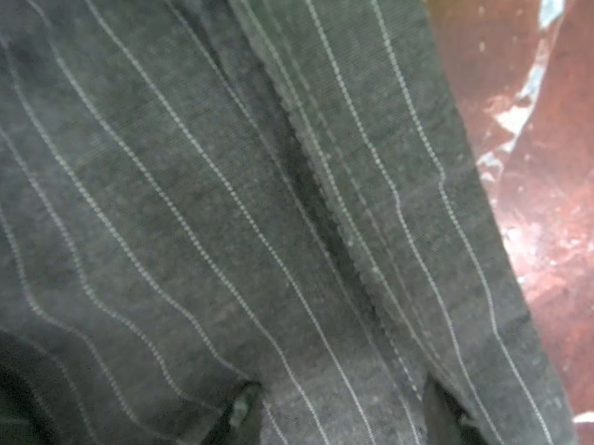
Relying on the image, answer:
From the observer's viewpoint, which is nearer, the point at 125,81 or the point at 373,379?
the point at 125,81

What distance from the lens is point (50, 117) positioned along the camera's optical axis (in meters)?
0.075

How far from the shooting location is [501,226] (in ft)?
0.281

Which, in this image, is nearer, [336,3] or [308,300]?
[336,3]

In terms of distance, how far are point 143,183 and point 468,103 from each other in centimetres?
7.5

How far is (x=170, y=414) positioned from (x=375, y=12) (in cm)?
10.0

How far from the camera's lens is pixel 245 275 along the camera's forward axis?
0.084 metres

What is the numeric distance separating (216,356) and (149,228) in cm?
3.3

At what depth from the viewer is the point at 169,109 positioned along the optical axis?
75mm

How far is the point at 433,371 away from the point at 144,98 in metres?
0.088

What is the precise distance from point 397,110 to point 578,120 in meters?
0.049

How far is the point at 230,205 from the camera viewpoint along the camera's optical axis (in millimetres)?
80

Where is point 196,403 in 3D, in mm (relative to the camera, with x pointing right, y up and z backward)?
(-24, -42, -94)

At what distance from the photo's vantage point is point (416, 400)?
9.4 centimetres

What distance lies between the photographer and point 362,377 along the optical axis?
3.67 inches

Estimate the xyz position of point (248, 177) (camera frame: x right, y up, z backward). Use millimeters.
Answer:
(-10, 9, -79)

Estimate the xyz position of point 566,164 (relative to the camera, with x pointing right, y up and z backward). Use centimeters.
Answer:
(6.8, 1.4, -8.0)

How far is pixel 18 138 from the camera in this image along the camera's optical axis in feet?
0.255

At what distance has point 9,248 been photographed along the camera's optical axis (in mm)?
84

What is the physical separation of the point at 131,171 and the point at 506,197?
88mm
